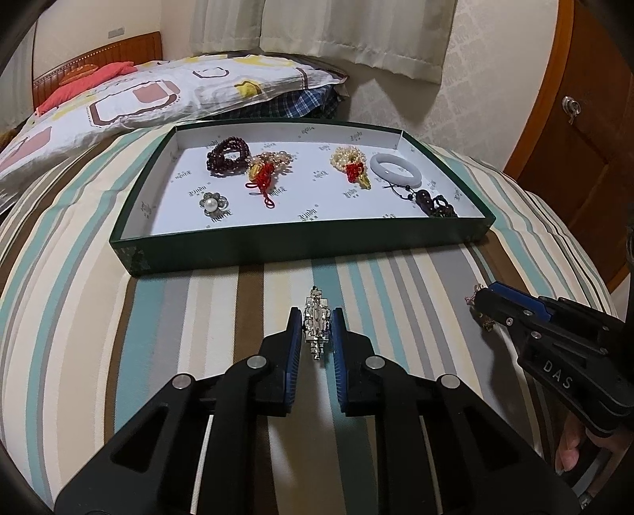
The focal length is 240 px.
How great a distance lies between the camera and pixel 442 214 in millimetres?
230

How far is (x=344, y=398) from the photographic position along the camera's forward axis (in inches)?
2.52

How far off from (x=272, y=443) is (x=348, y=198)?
8.18 inches

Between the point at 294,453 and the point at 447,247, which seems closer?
the point at 294,453

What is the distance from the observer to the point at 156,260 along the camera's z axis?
5.23 inches

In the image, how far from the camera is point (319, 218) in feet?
0.665

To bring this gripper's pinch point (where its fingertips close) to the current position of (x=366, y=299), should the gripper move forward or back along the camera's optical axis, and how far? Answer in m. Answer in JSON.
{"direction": "forward", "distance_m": 0.028}

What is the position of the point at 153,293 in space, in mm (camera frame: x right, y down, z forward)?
(-107, 25, 132)

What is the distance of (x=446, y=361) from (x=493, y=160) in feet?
2.848

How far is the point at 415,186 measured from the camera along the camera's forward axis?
27.4cm

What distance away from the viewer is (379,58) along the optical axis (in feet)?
2.135

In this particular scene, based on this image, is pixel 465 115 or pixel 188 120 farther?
pixel 465 115

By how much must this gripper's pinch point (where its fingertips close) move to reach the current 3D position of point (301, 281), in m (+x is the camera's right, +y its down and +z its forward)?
(-0.010, -0.018, 0.029)

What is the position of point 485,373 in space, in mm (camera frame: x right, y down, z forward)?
(119, 83, 127)

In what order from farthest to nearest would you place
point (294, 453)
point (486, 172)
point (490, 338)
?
point (486, 172) > point (490, 338) > point (294, 453)

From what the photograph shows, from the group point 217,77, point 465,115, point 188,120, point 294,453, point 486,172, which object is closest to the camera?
point 294,453

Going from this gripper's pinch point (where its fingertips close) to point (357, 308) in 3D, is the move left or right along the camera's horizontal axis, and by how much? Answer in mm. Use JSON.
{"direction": "right", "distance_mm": 26}

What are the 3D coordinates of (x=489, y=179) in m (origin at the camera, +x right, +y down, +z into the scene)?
(0.320, -0.142, 0.356)

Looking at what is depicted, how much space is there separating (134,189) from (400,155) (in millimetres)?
343

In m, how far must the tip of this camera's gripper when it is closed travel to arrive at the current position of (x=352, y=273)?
0.053

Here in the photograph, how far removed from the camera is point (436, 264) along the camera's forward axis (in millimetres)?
191

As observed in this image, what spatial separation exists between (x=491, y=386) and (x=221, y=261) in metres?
0.207

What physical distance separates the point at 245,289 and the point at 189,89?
2.167ft

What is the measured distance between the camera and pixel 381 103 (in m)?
0.806

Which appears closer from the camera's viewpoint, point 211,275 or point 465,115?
point 211,275

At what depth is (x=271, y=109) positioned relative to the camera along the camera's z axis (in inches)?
26.89

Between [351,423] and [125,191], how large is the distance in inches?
11.23
